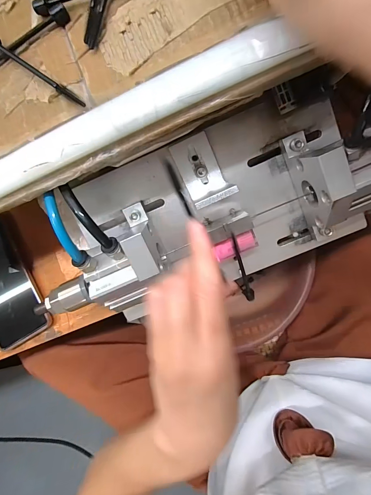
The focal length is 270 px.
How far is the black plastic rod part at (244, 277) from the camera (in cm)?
27.7
